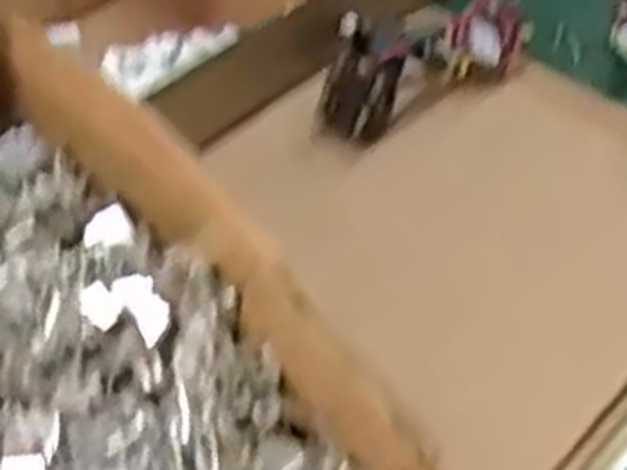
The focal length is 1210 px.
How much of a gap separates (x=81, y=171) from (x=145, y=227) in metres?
0.026

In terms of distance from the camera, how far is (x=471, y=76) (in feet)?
1.750

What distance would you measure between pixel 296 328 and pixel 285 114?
0.666 ft

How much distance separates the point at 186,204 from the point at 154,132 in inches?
0.83

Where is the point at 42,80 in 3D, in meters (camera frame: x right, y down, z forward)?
(-0.075, -0.042, 0.348)

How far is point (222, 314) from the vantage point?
0.330m

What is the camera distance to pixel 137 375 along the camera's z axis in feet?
1.038

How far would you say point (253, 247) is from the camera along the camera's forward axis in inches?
12.75

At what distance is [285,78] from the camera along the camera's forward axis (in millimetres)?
509

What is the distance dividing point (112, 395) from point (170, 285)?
3.8cm

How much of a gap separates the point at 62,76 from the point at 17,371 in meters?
0.088

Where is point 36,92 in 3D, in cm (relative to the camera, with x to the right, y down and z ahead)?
(-7.7, -3.9, 35.0)

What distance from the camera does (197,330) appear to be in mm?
322

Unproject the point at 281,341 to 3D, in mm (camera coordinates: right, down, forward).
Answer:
(-8, 28, 318)

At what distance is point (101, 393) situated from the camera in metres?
0.304

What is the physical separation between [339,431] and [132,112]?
0.343ft

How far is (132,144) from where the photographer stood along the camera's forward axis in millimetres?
343

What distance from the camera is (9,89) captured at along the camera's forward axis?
36.1cm
